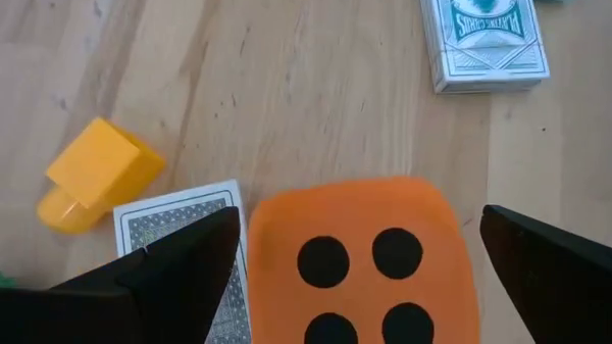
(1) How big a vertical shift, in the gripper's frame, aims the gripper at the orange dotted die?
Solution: Target offset 0.5 in down.
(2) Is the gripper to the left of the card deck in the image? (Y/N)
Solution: N
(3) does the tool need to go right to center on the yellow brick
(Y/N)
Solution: N
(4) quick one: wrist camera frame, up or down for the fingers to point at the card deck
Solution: Should be down.
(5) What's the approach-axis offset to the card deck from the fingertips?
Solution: Approximately 2.0 in.
